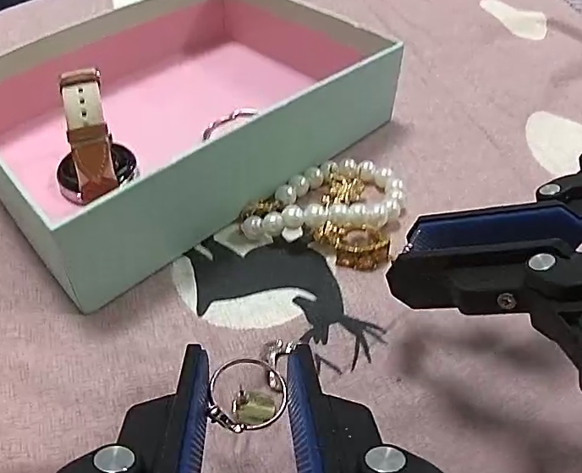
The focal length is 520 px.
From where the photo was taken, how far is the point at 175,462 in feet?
0.26

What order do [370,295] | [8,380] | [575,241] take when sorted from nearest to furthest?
[575,241], [8,380], [370,295]

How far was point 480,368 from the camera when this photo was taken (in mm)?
176

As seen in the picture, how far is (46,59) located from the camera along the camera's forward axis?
0.860ft

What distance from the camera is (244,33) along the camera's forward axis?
0.34 meters

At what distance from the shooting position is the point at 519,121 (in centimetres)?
29.3

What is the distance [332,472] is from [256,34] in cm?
30.7

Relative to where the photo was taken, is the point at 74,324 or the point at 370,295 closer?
the point at 74,324

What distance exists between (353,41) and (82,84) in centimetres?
15.2

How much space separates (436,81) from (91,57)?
0.22m

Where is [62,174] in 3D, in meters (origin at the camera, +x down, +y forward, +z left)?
(-0.030, 0.235, 0.111)

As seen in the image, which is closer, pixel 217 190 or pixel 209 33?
pixel 217 190

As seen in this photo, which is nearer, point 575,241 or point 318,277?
point 575,241

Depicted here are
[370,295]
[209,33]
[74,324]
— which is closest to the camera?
[74,324]

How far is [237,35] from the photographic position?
34.4 centimetres

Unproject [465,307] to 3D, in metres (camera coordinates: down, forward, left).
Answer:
(0.019, 0.135, -0.048)

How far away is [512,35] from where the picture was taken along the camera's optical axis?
0.38 meters

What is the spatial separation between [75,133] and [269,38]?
172 millimetres

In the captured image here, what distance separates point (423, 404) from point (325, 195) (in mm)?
111

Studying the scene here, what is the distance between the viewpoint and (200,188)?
0.20m

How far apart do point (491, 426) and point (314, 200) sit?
0.13 m

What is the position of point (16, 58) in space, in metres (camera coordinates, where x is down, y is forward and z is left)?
(-0.099, 0.246, 0.150)

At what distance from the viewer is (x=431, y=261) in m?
0.15
